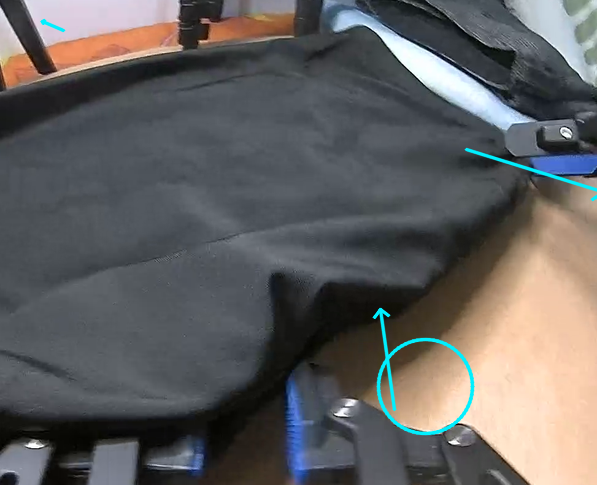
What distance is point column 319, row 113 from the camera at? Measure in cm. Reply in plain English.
Approximately 21.8 cm.
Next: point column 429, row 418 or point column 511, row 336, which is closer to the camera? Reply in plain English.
Point column 429, row 418 is nearer the lens.
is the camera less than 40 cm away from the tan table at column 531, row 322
yes
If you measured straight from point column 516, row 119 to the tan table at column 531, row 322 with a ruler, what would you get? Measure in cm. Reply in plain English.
My estimate is 16.5 cm.
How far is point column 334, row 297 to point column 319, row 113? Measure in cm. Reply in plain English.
Roughly 14.0 cm.
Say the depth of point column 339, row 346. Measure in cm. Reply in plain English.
About 14.1 cm from the camera.
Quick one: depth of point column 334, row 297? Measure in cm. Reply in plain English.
Depth: 11.4 cm.
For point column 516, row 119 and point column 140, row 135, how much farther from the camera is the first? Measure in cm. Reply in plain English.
6.8 cm.
